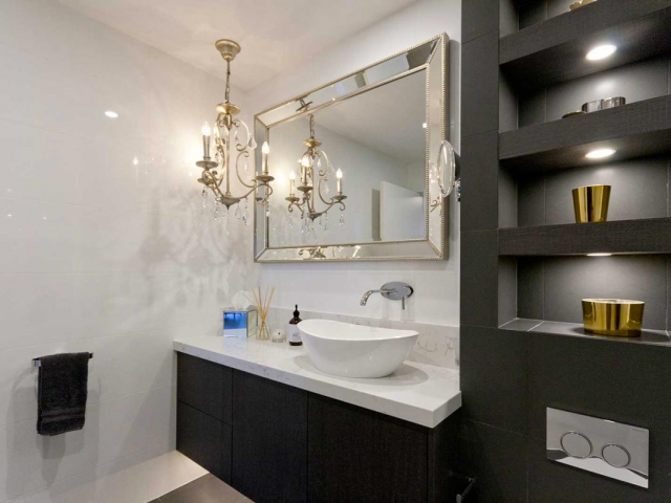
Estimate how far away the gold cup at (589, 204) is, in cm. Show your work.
Endpoints: (573, 203), (609, 203)
True span ~ 10.8 cm
Span in pixels = 609 - 573 = 36 px
Focal length ~ 350 px
Distance from the camera = focal length * true span / span in pixels = 350 * 10.8 / 36 = 105.0 cm
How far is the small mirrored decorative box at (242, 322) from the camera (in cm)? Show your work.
Endpoints: (222, 322), (257, 322)
True span ~ 20.8 cm
Span in pixels = 257 - 222 = 35 px
Distance from the camera = focal length * true span / span in pixels = 350 * 20.8 / 35 = 208.0 cm
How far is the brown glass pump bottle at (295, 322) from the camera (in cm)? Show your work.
Endpoints: (294, 305), (296, 346)
True span ~ 21.5 cm
Span in pixels = sqrt((296 - 294)**2 + (346 - 305)**2) = 41 px
Distance from the camera = focal length * true span / span in pixels = 350 * 21.5 / 41 = 183.5 cm
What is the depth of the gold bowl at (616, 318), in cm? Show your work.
Endpoints: (582, 315), (643, 319)
True span ~ 17.5 cm
Span in pixels = sqrt((643 - 582)**2 + (319 - 315)**2) = 61 px
Distance from the camera = focal length * true span / span in pixels = 350 * 17.5 / 61 = 100.4 cm
